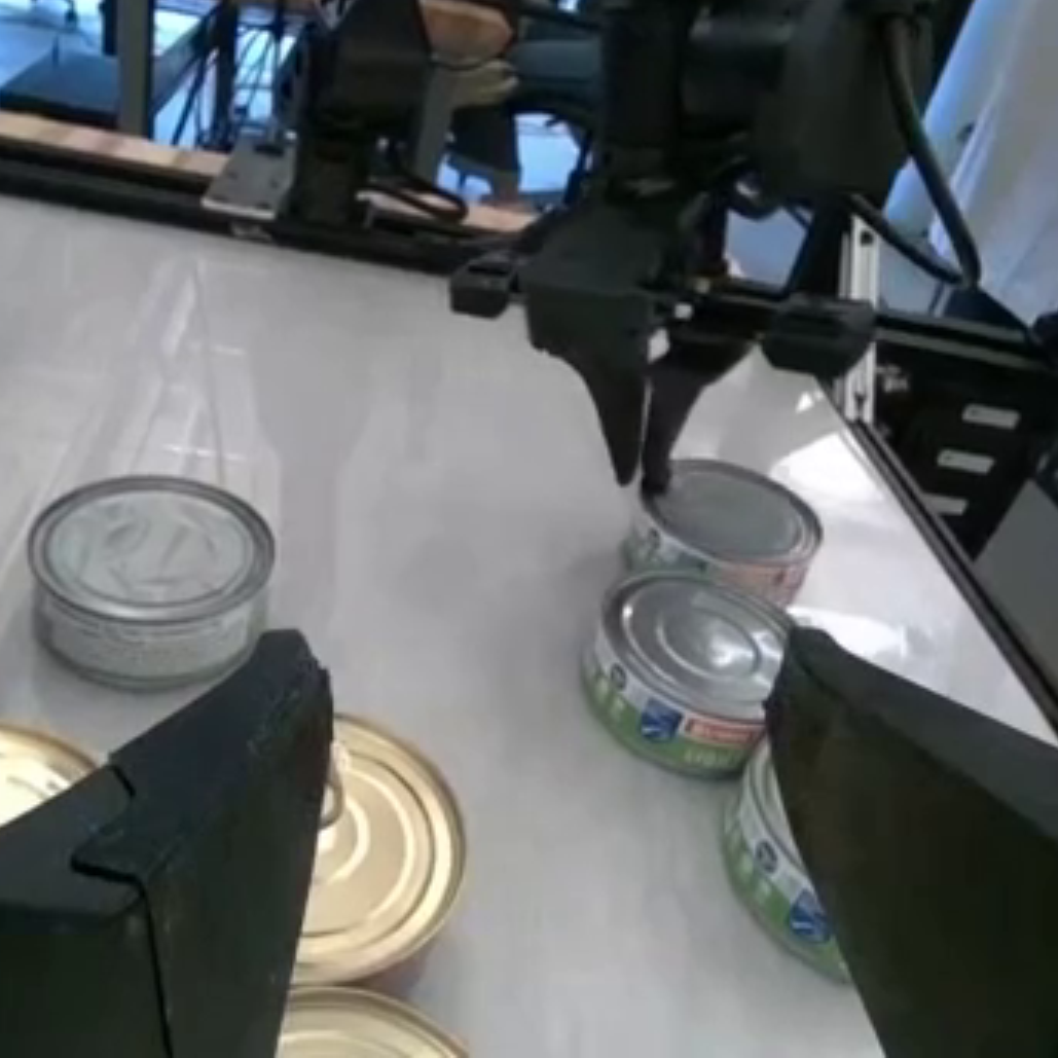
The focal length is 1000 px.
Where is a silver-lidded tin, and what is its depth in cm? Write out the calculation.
Position in the image: (152, 544)
Edge pixels: (38, 582), (266, 582)
Span in the image = 266 - 38 = 228 px
Actual span ≈ 7.6 cm
Distance = focal length · actual span / span in the image = 1000 · 7.6 / 228 = 33.3 cm
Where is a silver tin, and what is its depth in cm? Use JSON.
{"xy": [680, 661], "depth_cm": 36.9}
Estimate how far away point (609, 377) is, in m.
0.41
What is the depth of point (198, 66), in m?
2.51
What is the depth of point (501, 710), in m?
0.38
